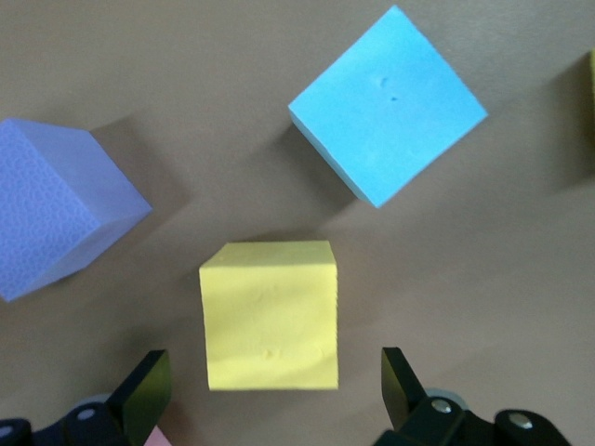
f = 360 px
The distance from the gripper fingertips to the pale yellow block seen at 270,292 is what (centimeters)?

Looks like 3.0cm.

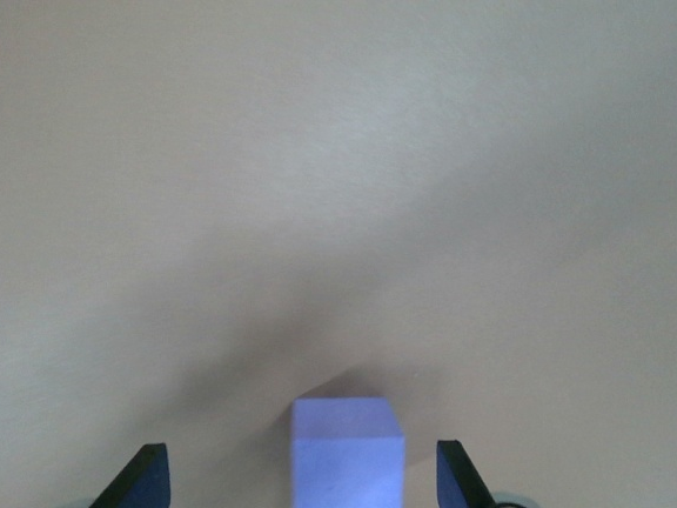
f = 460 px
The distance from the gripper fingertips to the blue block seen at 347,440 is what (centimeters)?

Looks like 8.8cm.

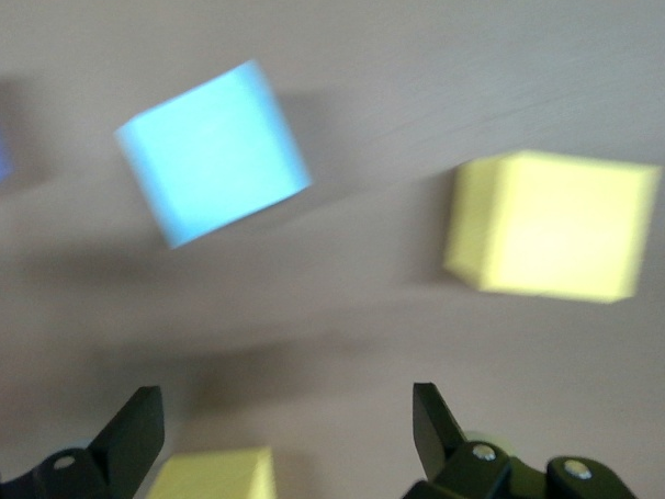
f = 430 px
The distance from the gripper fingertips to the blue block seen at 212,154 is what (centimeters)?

Looks like 10.5cm.

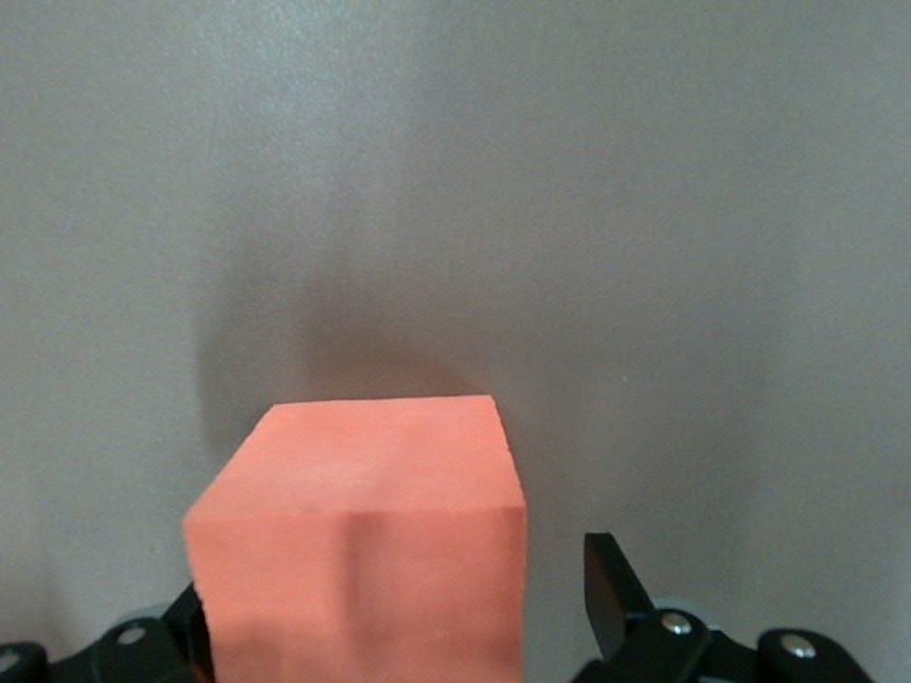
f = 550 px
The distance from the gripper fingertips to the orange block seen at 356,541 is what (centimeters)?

Looks like 7.1cm.

